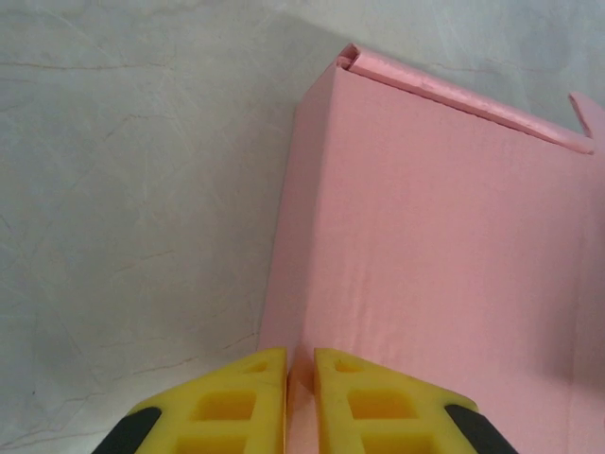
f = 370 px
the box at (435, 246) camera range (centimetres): 11
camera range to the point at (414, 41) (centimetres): 17
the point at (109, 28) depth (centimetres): 11
